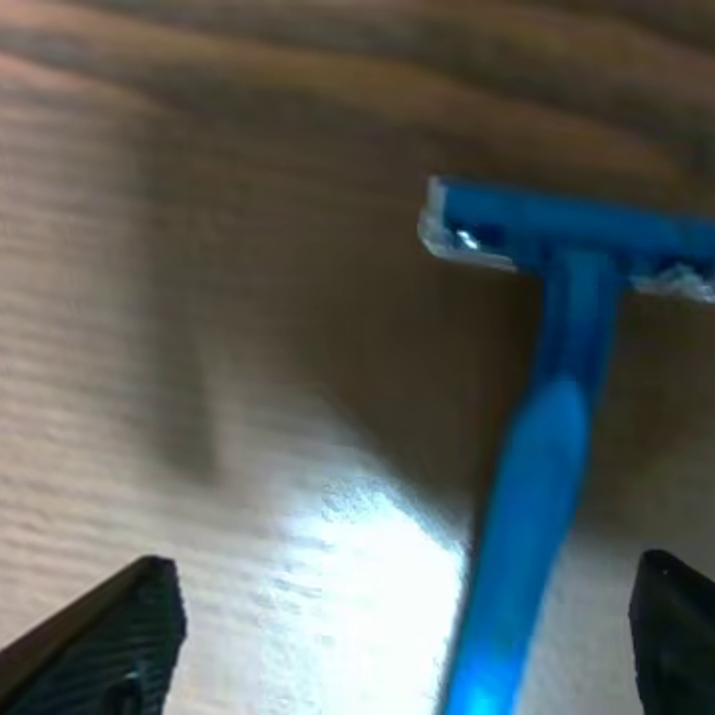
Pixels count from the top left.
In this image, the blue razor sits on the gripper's right.
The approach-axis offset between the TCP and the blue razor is 15 millimetres.
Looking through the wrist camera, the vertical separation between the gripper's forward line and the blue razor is 47 millimetres up.
